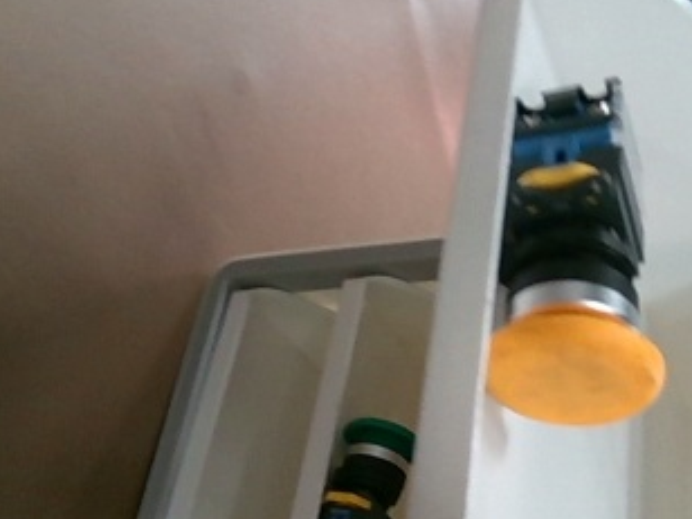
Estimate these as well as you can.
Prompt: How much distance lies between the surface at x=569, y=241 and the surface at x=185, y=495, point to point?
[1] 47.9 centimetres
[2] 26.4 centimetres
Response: [2]

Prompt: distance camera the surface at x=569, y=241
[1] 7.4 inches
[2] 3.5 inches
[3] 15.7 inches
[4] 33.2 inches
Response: [1]

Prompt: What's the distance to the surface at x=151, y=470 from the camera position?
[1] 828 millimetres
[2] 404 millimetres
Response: [2]

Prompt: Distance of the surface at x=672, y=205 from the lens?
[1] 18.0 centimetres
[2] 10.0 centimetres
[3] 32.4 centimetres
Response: [3]

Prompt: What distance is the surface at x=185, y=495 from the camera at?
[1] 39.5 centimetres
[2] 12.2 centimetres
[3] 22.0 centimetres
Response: [1]

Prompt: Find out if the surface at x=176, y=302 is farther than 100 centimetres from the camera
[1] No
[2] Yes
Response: [1]

